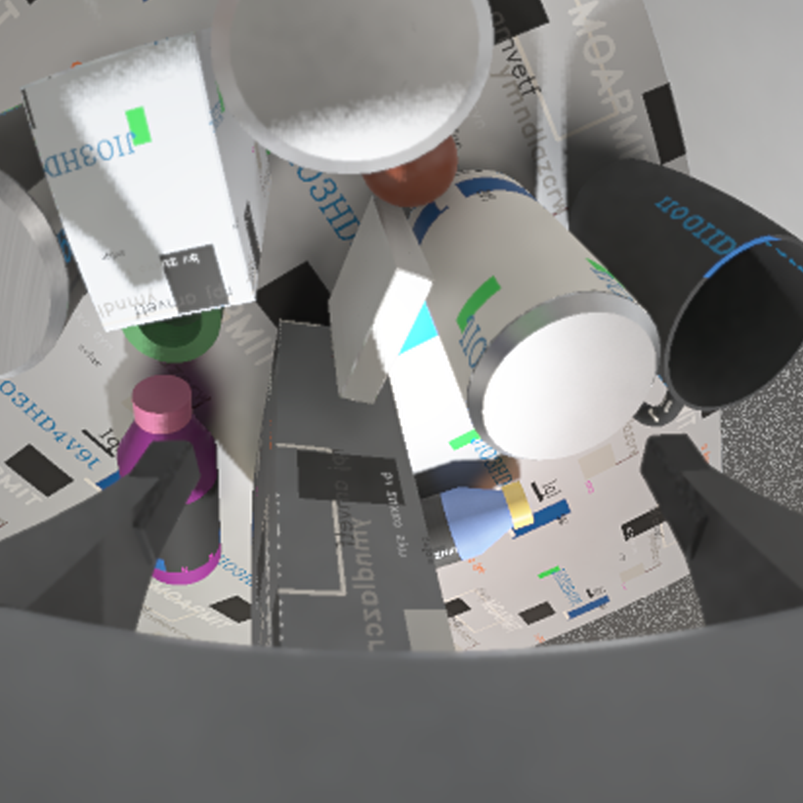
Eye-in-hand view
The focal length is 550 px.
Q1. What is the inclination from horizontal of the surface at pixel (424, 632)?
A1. roughly 90°

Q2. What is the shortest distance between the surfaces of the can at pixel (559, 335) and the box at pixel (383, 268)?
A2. roughly 4 mm

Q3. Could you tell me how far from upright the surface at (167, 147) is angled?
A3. roughly 90°

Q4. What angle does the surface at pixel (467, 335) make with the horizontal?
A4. roughly 90°

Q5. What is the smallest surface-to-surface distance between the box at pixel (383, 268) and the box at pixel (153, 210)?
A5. roughly 45 mm

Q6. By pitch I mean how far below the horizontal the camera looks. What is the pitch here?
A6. roughly 48°

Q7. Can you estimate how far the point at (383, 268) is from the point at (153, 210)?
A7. roughly 92 mm

